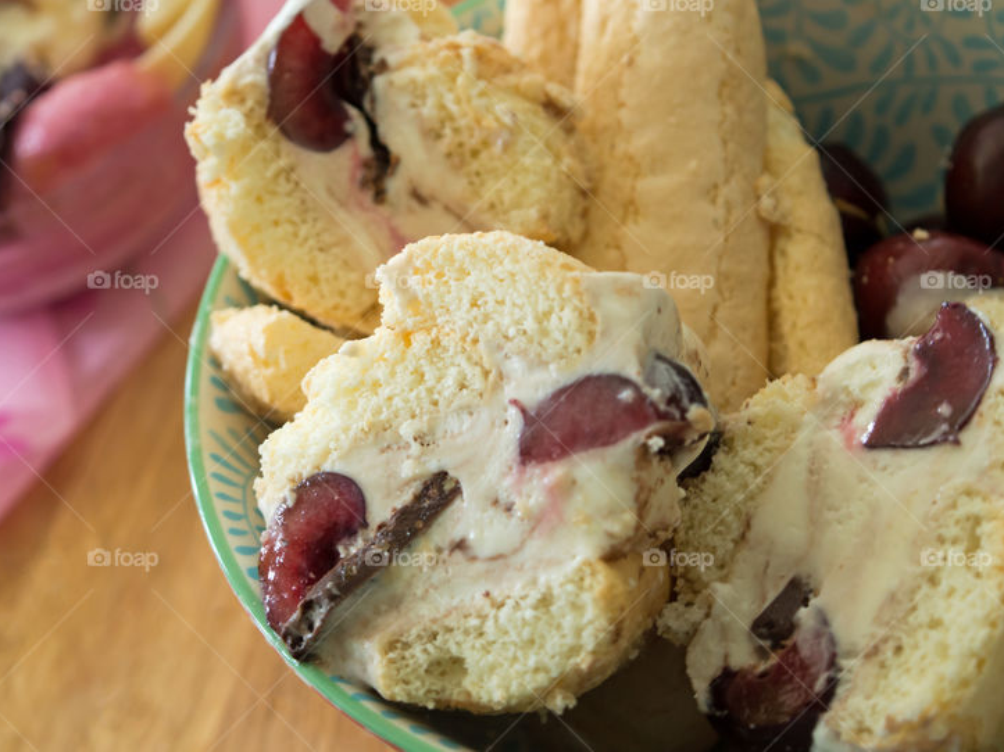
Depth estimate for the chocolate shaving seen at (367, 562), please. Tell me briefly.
Looks like 8.8 in.
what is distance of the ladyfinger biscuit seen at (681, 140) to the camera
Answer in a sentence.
It's 10.4 in away.
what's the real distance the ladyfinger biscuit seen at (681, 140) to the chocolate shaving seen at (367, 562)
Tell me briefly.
About 3.2 in.
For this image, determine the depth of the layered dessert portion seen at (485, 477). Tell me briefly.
About 8.8 in from the camera.
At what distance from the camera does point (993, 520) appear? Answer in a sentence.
I'd say 8.7 in.
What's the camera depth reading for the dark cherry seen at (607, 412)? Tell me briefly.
Roughly 8.5 in from the viewpoint.
